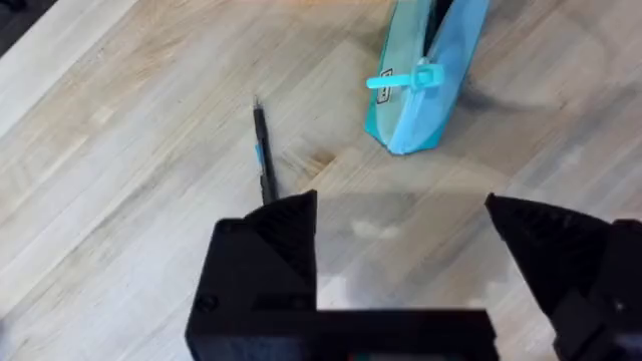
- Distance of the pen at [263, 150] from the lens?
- It's 40.0 centimeters away.
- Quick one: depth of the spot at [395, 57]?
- About 33.3 centimeters.
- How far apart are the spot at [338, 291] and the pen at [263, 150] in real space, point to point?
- The distance is about 16.9 centimeters.
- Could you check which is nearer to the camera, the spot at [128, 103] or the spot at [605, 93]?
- The spot at [605, 93] is closer.
